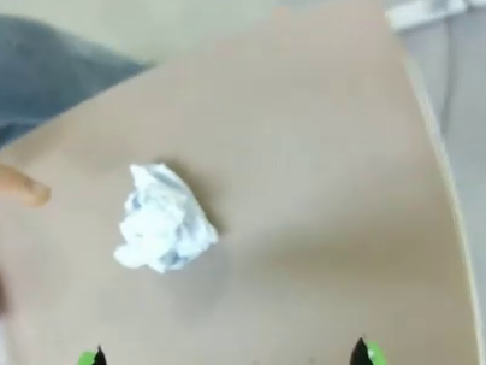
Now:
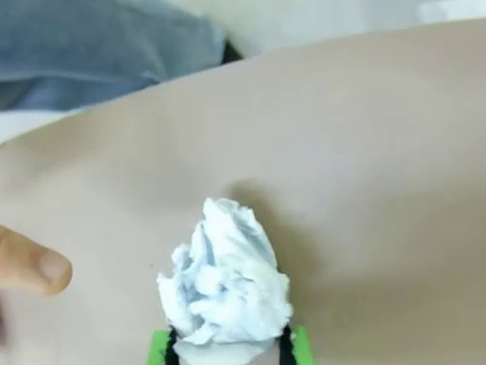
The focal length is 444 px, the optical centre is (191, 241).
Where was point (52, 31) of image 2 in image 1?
[18, 84]
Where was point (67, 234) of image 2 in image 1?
[47, 208]
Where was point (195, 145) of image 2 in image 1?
[125, 131]
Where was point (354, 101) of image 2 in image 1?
[216, 85]
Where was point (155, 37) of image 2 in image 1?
[106, 84]
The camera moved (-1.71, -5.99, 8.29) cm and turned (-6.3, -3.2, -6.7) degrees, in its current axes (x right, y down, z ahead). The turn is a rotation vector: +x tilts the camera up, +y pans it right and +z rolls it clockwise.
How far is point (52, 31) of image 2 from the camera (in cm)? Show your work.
Same point in image 1: (18, 84)
Lens distortion: too large to triangulate
Estimated depth ≈ 46.7 cm
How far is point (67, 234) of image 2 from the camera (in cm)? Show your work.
Same point in image 1: (47, 208)
Lens distortion: too large to triangulate
Estimated depth ≈ 20.3 cm
